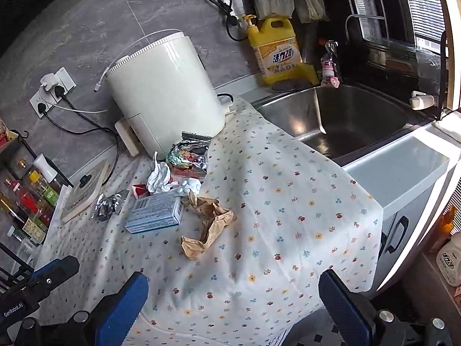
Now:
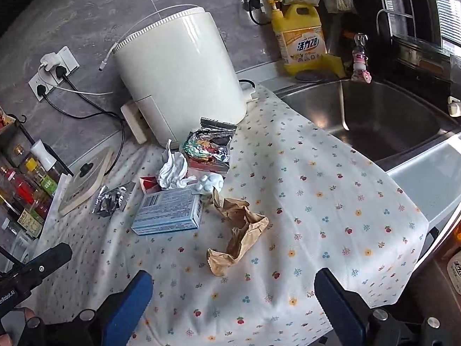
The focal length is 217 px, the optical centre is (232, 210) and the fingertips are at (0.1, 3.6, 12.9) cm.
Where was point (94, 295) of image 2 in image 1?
[94, 285]
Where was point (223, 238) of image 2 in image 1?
[198, 231]
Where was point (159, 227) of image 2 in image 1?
[148, 225]
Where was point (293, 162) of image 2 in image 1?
[257, 164]
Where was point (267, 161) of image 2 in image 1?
[237, 165]
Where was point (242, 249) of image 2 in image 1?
[210, 237]
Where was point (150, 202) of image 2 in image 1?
[141, 205]
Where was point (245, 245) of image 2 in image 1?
[213, 234]
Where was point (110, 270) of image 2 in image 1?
[108, 264]
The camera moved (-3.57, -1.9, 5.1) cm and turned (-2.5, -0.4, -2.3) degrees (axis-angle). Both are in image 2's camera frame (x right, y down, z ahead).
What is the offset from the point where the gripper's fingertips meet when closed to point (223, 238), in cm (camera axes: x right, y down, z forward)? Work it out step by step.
Same point in image 1: (198, 231)
Lens distortion: small
Without the rotation = (198, 231) rotated by (2.5, 0.4, 2.3) degrees = (199, 220)
Parallax in x = 199 - 223 = -24 px
Pixels from centre = 199 - 232 = -33 px
Depth = (focal length · move right - pixels from centre · move ahead) / parallax = (217 · (-3.57) - (-33) · 5.1) / (-24) = (-774.69 - (-168.3)) / (-24) = -606.39 / (-24) = 25.3 cm
Right of the camera = (x - centre x) · depth / focal length = (223 - 232) · 25.3 / 217 = -1.0 cm
Down from the camera = (y - centre y) · depth / focal length = (238 - 210) · 25.3 / 217 = 3.3 cm
Offset = (right, down, depth) - fingertips = (-1.0, 3.3, 25.3) - (0.1, 3.6, 12.9) = (-1.1, -0.3, 12.4) cm
Would the fingertips close on that exact spot? no
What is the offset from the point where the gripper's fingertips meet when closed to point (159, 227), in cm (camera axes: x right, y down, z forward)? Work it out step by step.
Same point in image 1: (148, 225)
Lens distortion: small
Without the rotation = (148, 225) rotated by (2.5, 0.4, 2.3) degrees = (150, 212)
Parallax in y = 212 - 227 = -15 px
Pixels from centre = 212 - 210 = 2 px
Depth = (focal length · move down - pixels from centre · move ahead) / parallax = (217 · (-1.9) - 2 · 5.1) / (-15) = (-412.3 - 10.2) / (-15) = -422.5 / (-15) = 28.2 cm
Right of the camera ≈ -9.8 cm
Down from the camera ≈ 2.4 cm
Offset = (right, down, depth) - fingertips = (-9.8, 2.4, 28.2) - (0.1, 3.6, 12.9) = (-9.9, -1.2, 15.3) cm
Would the fingertips close on that exact spot? no
